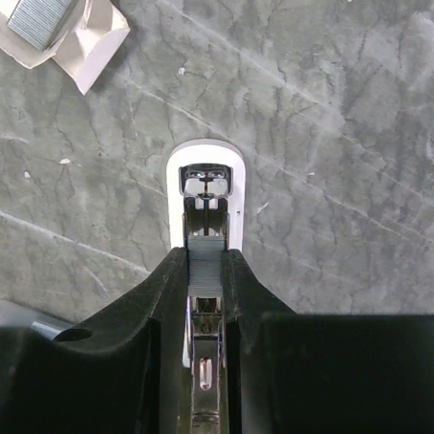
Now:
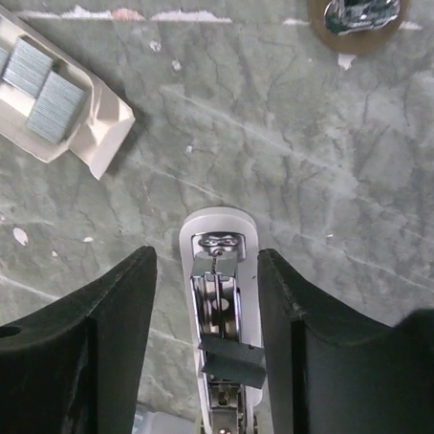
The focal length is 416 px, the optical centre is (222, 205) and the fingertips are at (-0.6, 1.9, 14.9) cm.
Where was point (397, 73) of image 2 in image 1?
[397, 11]
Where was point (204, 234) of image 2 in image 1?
[192, 165]
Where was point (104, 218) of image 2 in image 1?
[84, 139]
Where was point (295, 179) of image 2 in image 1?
[285, 112]
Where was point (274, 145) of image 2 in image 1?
[269, 75]
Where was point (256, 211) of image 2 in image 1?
[243, 143]
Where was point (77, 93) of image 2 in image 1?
out of view
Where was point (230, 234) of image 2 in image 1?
[218, 166]
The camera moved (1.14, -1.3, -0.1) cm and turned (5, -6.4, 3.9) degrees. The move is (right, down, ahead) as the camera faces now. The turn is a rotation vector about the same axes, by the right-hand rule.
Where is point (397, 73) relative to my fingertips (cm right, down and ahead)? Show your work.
In image 1: (397, 11)
Lens distortion: small
Without the rotation = (397, 11) rotated by (-5, 6.4, -3.9) degrees = (434, 32)
Disparity in y = 32 - 73 = -41 px
Pixels from centre = 32 - 205 = -173 px
Depth = (focal length × move down - pixels from centre × move ahead) / disparity = (416 × (-1.3) - (-173) × (-0.1)) / (-41) = (-540.8 - 17.3) / (-41) = -558.1 / (-41) = 13.6 cm
Right of the camera = (x - centre x) × depth / focal length = (397 - 222) × 13.6 / 416 = 5.7 cm
Down from the camera = (y - centre y) × depth / focal length = (73 - 205) × 13.6 / 416 = -4.3 cm
From the fingertips = (right, down, depth) - fingertips = (5.7, -4.3, 13.6) - (-0.6, 1.9, 14.9) = (6.3, -6.2, -1.3) cm
Is that point where the fingertips would close? no
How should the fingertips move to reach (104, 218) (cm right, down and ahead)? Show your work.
In image 1: (84, 139)
Lens distortion: small
Without the rotation = (84, 139) rotated by (-5, 6.4, -3.9) degrees = (132, 185)
Disparity in y = 185 - 218 = -33 px
Pixels from centre = 185 - 205 = -20 px
Depth = (focal length × move down - pixels from centre × move ahead) / disparity = (416 × (-1.3) - (-20) × (-0.1)) / (-33) = (-540.8 - 2) / (-33) = -542.8 / (-33) = 16.4 cm
Right of the camera = (x - centre x) × depth / focal length = (104 - 222) × 16.4 / 416 = -4.7 cm
Down from the camera = (y - centre y) × depth / focal length = (218 - 205) × 16.4 / 416 = 0.5 cm
From the fingertips = (right, down, depth) - fingertips = (-4.7, 0.5, 16.4) - (-0.6, 1.9, 14.9) = (-4.1, -1.4, 1.5) cm
Is that point where the fingertips would close? no
